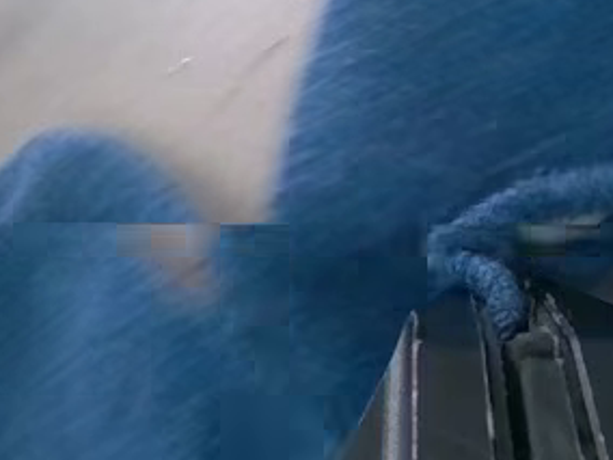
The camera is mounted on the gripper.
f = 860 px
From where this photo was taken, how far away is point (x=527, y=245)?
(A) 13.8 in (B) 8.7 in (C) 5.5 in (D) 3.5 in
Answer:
D
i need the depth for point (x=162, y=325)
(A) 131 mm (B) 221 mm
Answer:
A
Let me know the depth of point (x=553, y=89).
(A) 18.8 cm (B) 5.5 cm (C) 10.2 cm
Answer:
C
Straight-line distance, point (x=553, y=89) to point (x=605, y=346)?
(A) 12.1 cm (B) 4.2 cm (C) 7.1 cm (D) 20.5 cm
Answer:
B
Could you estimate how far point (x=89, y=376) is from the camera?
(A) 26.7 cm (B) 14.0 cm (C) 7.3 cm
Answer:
B
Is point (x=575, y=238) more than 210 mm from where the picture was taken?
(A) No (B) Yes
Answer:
A
